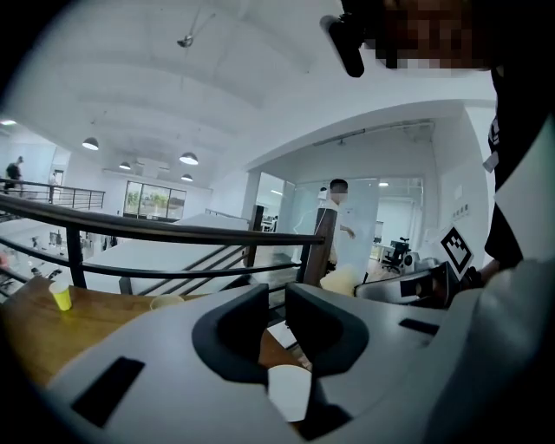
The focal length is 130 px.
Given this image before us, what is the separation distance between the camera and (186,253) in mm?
1814

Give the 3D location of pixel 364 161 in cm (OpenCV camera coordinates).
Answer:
(204.4, -141.8, 262.2)

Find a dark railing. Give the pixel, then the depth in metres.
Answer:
[174,233], 0.454 metres

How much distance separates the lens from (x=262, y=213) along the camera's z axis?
96.71 inches

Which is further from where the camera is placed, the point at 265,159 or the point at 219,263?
the point at 265,159

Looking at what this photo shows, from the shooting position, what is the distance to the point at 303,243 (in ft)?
3.30

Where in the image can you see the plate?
[288, 391]

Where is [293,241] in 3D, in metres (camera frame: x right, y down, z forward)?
(0.110, 0.139, 0.912)

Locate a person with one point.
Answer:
(335, 205)

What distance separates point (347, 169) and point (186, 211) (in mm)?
6292

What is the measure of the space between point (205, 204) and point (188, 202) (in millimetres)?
748

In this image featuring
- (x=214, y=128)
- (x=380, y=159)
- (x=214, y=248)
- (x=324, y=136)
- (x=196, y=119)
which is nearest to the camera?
(x=324, y=136)

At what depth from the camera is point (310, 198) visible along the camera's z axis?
3.89m

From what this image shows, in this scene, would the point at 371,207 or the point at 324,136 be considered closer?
the point at 324,136

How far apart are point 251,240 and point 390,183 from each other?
3.40m

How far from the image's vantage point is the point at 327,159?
3277 mm

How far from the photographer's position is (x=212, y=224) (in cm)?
208.1

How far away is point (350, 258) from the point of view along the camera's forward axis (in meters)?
2.89

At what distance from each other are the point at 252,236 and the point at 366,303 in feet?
2.20

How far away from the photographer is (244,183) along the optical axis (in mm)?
3494
